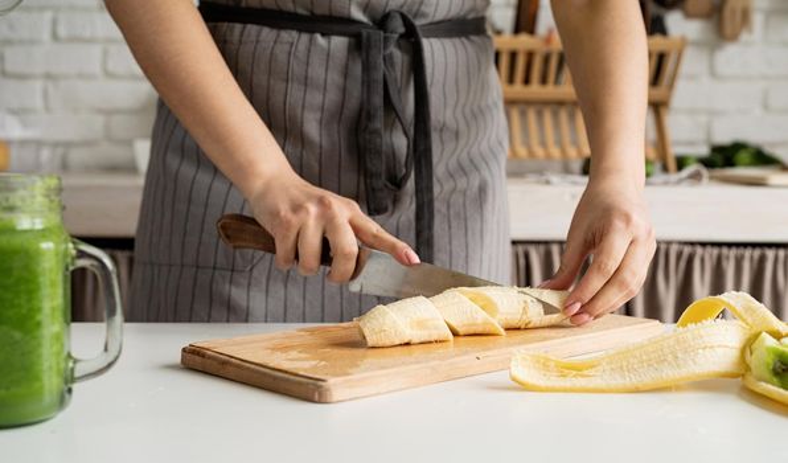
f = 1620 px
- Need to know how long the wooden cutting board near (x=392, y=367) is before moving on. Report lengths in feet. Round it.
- 1 ft
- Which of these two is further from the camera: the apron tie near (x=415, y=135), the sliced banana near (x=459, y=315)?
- the apron tie
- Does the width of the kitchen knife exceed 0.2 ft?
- no
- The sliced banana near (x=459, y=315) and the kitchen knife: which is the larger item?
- the kitchen knife
